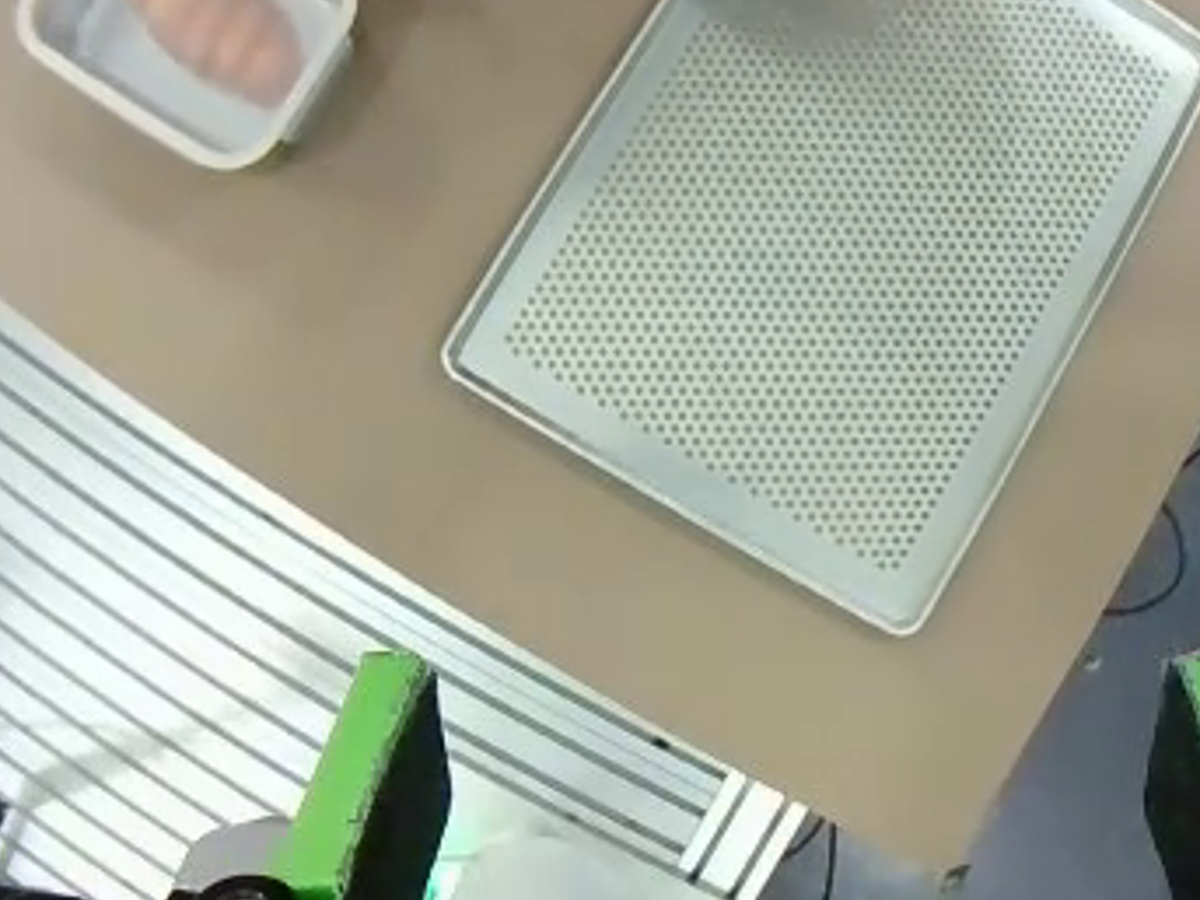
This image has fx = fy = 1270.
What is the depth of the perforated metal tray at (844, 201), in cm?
73.4
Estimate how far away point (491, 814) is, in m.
0.795
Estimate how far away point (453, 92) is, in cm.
69.9
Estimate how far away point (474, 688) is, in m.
0.803
